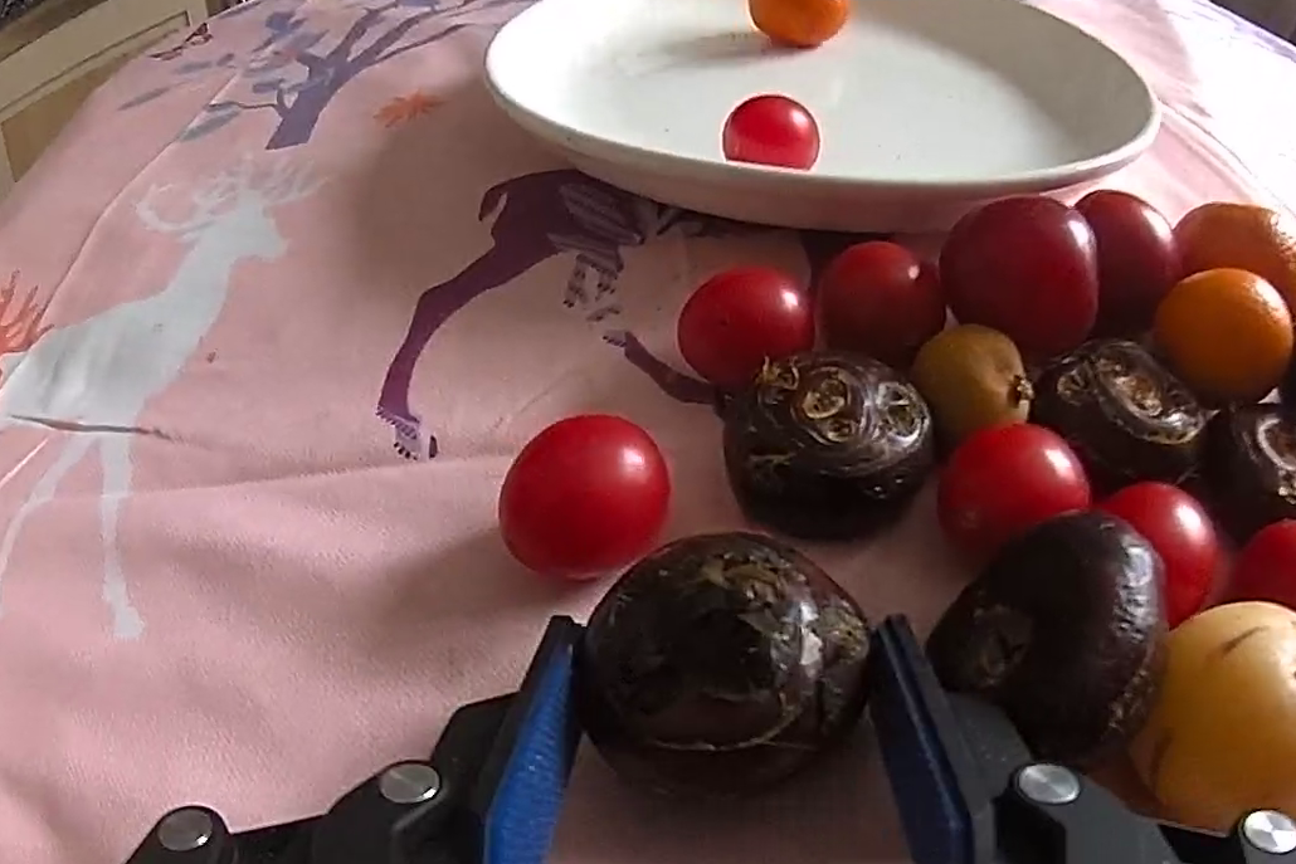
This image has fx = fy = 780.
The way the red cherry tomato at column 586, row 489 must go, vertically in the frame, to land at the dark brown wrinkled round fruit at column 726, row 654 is down.
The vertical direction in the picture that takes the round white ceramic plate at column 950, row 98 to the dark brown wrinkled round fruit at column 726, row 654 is down.
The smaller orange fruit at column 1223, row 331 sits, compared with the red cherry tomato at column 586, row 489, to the right in the photo.
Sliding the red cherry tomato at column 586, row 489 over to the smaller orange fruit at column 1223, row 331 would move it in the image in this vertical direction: up.
